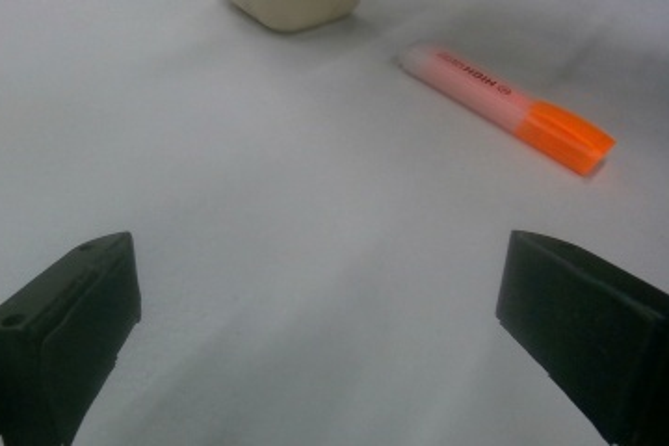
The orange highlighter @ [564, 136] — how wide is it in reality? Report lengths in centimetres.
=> 2.1cm.
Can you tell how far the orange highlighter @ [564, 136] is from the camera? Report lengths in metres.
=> 0.196m.
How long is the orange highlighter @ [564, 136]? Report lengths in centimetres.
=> 11.6cm.
